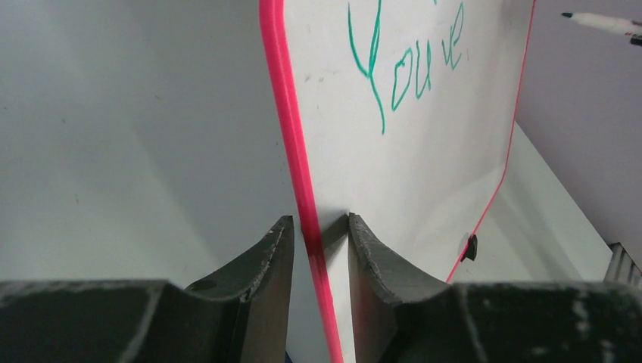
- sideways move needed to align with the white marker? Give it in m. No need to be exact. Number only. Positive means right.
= 0.22
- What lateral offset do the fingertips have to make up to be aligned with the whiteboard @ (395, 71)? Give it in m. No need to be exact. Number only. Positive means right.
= 0.04
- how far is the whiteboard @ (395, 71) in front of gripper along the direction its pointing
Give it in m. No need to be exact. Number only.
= 0.06
